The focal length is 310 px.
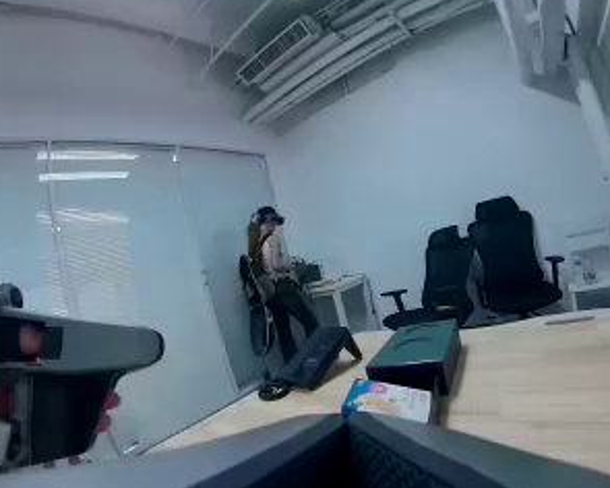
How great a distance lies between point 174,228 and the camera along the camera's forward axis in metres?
2.811

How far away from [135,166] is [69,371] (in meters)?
2.961

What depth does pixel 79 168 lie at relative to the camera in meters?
2.324

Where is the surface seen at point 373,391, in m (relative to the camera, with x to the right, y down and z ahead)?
(0.105, 0.237, 0.457)

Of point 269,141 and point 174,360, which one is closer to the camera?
point 174,360

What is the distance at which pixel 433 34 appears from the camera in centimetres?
241.6

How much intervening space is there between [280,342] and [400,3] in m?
3.094

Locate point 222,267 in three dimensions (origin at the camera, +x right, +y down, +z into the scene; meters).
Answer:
(-0.814, 0.228, 3.052)

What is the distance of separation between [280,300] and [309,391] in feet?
6.644

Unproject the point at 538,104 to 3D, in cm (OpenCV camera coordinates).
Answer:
(178.4, -113.5, 193.1)

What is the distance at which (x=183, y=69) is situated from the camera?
3.108 metres

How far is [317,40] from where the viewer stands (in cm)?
256.7

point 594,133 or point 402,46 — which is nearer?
point 594,133

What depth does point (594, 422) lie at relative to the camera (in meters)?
0.251

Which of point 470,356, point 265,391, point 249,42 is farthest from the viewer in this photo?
point 249,42

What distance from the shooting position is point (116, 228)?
2.462 meters

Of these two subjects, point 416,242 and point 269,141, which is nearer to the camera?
point 416,242

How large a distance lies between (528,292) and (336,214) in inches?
79.99

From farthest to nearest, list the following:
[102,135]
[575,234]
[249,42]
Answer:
[249,42] > [102,135] > [575,234]

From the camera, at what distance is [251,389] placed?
2850 millimetres

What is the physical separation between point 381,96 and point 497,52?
1132 millimetres

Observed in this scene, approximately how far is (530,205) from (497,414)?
2.323 metres

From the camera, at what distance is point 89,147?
2.401 meters
